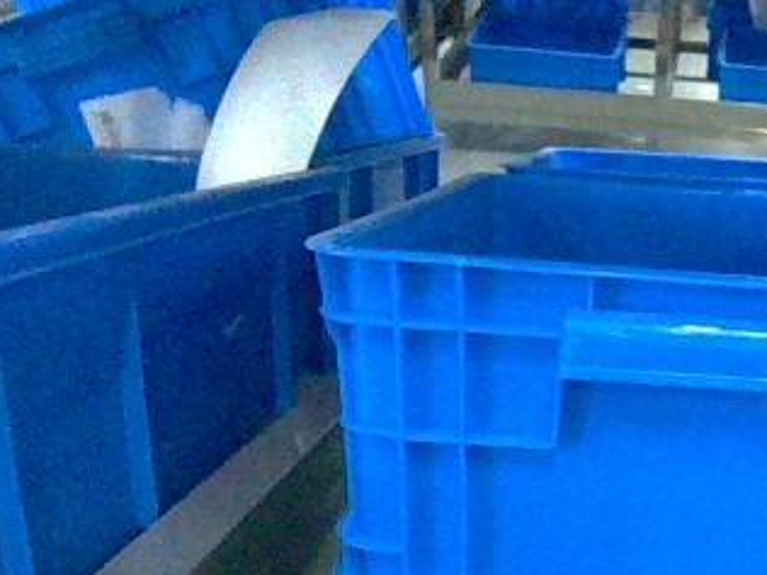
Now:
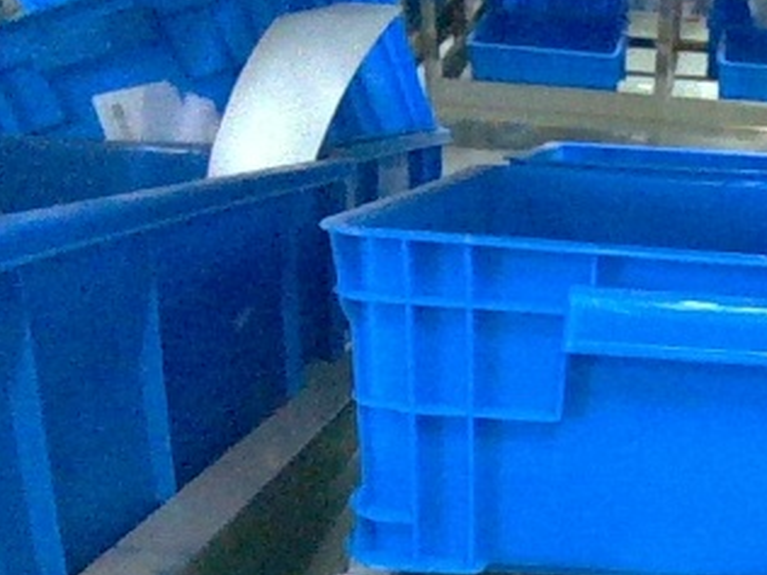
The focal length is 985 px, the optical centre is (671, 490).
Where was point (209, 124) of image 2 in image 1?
[199, 131]
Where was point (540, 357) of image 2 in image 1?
[534, 382]
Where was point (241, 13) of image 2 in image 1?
[231, 18]
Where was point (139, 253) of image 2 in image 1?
[119, 272]
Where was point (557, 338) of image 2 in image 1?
[552, 363]
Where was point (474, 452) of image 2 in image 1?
[466, 479]
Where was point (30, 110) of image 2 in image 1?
[15, 117]
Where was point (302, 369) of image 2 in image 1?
[291, 386]
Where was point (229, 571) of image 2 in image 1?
out of view
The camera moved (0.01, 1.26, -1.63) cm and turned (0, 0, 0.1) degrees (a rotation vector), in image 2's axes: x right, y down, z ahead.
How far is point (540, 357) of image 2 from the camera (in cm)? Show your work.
Same point in image 1: (534, 382)
Lens distortion: small
Corrected for the turn = (534, 382) rotated by (0, 0, -0.1) degrees = (534, 382)
Parallax in y = 382 - 357 = 25 px
Pixels from centre = 382 - 490 = -108 px
Depth = (focal length × move down - pixels from centre × move ahead) / parallax = (985 × 1.26 - (-108) × (-1.63)) / 25 = (1241.1 - 176.04) / 25 = 1065.06 / 25 = 42.6 cm
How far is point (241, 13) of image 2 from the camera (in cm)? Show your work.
Same point in image 1: (231, 18)
Lens distortion: too large to triangulate
Depth by eye ≈ 79.6 cm
